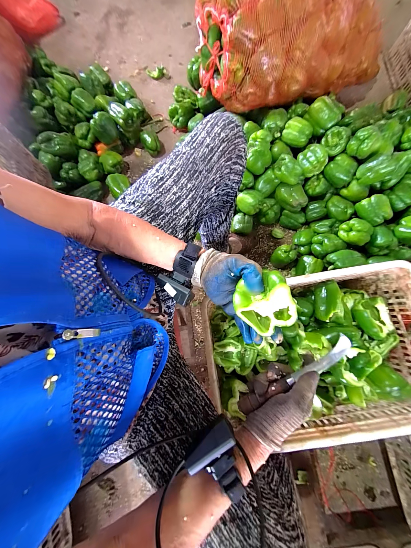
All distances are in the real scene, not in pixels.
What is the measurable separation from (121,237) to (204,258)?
132mm

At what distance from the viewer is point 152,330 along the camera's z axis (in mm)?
319

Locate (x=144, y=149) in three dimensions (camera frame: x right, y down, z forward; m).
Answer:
(-0.270, -0.554, 0.885)

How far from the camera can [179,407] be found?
32.8 centimetres

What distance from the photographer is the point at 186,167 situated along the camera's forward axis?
1.202ft

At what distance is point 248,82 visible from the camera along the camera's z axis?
2.139ft

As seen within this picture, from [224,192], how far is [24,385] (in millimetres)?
429

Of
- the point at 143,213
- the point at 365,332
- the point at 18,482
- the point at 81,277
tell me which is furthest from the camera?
the point at 365,332

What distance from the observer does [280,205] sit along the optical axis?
2.442 feet

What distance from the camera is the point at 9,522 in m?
0.126

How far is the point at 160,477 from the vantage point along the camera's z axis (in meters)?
0.292

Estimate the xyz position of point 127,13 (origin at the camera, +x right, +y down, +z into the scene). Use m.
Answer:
(-0.401, -1.337, 1.024)

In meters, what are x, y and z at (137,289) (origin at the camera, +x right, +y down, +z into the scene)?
(-0.108, 0.025, 0.312)

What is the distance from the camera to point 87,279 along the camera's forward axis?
0.224 metres

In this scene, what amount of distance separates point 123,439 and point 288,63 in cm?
106.0

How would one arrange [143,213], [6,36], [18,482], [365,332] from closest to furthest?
[18,482]
[143,213]
[365,332]
[6,36]

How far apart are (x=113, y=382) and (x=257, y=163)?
71.8cm

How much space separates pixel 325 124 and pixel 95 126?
32.81 inches

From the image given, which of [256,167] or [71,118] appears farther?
[71,118]

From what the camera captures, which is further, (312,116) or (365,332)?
(312,116)

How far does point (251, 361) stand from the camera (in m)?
0.518

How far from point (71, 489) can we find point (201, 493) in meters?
0.163

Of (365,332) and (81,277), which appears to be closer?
(81,277)
